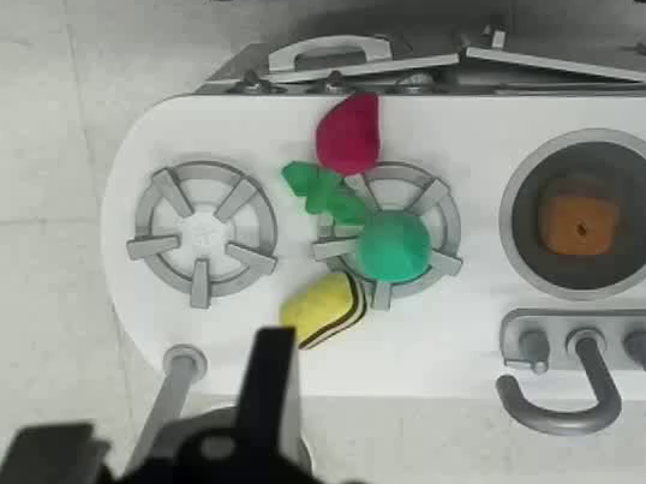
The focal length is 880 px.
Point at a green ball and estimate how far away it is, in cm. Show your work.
Location: (393, 246)
Endpoints: (355, 241), (431, 253)
Apparent size = sqrt((431 - 355)**2 + (253 - 241)**2) = 77 px
Actual size ~ 7.0 cm
Distance = focal length * actual size / apparent size = 880 * 7.0 / 77 = 80.0 cm
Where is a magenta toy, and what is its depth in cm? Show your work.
Location: (347, 133)
Endpoints: (319, 212), (346, 98)
Apparent size = sqrt((346 - 319)**2 + (212 - 98)**2) = 117 px
Actual size ~ 10.4 cm
Distance = focal length * actual size / apparent size = 880 * 10.4 / 117 = 78.2 cm
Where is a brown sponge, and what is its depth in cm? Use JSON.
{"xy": [576, 226], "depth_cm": 81.3}
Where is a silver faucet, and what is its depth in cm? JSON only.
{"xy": [586, 345], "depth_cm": 84.1}
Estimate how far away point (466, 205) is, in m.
0.821
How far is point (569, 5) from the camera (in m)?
1.189
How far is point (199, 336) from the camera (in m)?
0.887
